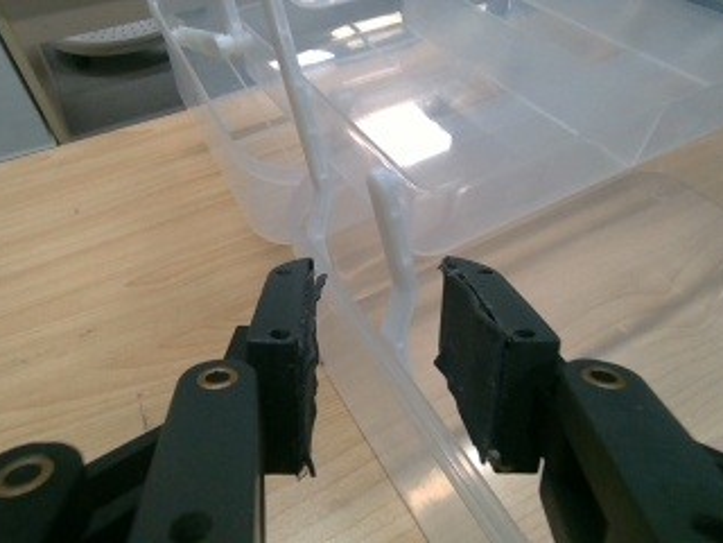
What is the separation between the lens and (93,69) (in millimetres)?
1671

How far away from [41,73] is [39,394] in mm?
1406

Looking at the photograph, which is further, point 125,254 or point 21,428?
point 125,254

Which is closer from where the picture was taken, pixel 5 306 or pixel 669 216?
pixel 5 306

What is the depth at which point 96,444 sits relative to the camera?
0.782 feet

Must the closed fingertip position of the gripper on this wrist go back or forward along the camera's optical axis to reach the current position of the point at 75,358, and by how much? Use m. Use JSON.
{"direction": "forward", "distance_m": 0.155}

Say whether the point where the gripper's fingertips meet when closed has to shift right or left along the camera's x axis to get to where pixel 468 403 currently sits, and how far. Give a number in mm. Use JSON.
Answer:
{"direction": "right", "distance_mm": 18}

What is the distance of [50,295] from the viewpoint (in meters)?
0.297

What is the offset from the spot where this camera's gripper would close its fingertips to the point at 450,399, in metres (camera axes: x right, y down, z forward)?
(0.044, 0.060, 0.147)

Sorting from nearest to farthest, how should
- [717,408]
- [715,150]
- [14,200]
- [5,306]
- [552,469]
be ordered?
[552,469] → [717,408] → [5,306] → [14,200] → [715,150]

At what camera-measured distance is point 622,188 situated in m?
0.374

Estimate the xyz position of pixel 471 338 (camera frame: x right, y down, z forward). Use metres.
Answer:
(0.020, 0.012, 0.091)

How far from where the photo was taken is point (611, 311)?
0.301 meters

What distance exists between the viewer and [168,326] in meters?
0.285

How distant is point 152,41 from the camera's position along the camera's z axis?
5.456 feet

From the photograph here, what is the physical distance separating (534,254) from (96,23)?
1.290 metres

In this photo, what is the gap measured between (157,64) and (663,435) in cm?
196.2

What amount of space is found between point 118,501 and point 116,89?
1.833 m

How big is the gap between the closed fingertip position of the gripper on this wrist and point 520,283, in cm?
22.2

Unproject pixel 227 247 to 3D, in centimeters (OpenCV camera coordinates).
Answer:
(-9.2, -1.6, 32.7)

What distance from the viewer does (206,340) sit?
28.0cm

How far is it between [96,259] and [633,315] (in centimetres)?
34.1

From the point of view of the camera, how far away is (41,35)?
1.119 m

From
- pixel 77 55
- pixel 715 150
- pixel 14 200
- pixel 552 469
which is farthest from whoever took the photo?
pixel 77 55

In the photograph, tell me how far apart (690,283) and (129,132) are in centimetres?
43.4

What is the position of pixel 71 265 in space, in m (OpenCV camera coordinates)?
(-0.194, -0.004, 0.313)

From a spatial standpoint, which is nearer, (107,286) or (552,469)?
(552,469)
